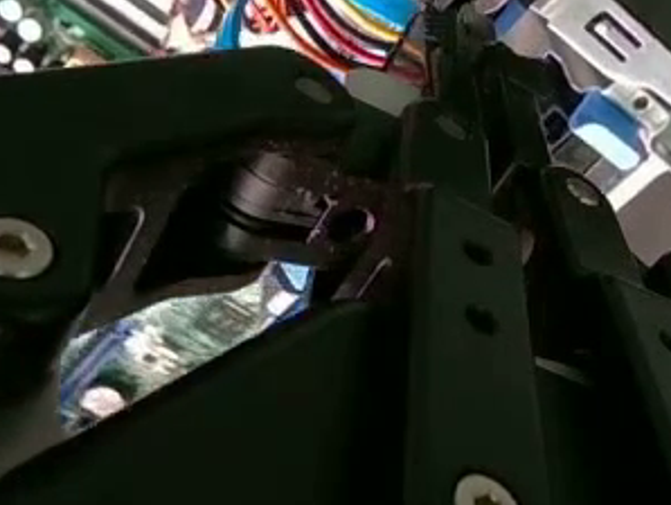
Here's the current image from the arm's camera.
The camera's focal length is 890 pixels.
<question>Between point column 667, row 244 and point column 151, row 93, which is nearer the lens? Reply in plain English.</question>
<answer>Depth-wise, of point column 151, row 93 and point column 667, row 244, the nearer is point column 151, row 93.</answer>
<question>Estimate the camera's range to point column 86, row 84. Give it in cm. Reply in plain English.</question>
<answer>The z-distance from the camera to point column 86, row 84 is 9.1 centimetres.</answer>
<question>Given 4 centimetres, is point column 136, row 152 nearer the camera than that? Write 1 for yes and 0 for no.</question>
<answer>0</answer>
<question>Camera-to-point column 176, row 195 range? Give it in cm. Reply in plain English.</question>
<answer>Seen from the camera, point column 176, row 195 lies at a depth of 9.7 centimetres.</answer>
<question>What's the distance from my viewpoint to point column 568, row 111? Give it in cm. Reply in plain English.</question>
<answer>Point column 568, row 111 is at a depth of 19.4 centimetres.</answer>
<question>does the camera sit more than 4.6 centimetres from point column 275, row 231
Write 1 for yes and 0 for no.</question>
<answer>1</answer>
